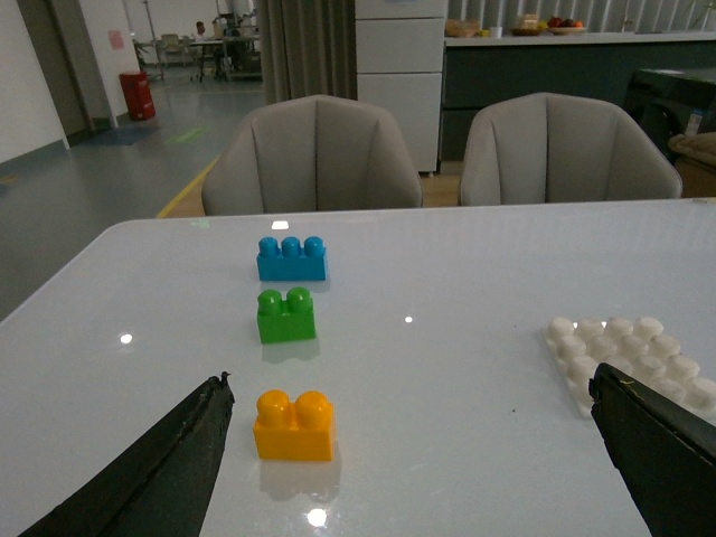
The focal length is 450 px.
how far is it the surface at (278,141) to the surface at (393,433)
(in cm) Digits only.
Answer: 74.4
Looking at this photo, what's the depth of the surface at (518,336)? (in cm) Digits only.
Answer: 52.5
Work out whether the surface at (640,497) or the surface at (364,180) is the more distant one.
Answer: surface at (364,180)
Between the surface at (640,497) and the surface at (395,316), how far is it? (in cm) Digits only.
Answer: 48.4
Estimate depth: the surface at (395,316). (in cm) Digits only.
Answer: 56.9
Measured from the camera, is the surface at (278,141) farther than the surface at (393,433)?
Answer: Yes.
